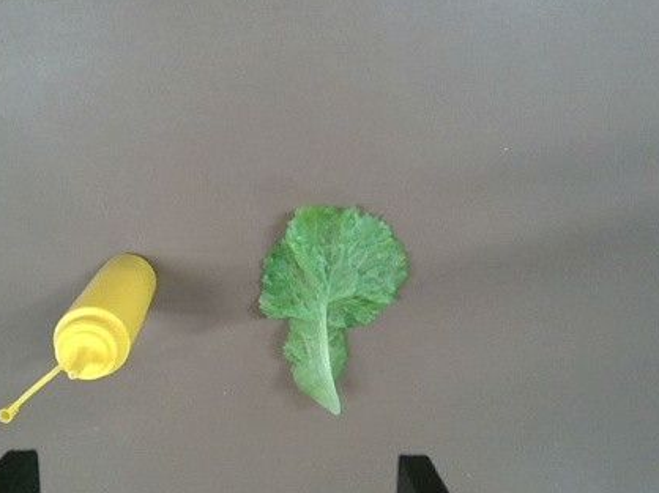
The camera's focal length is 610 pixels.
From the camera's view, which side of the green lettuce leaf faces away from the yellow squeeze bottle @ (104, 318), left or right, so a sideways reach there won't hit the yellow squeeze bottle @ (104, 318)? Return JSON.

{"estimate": "right"}

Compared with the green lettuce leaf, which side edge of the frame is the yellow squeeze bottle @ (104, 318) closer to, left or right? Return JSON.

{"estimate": "left"}

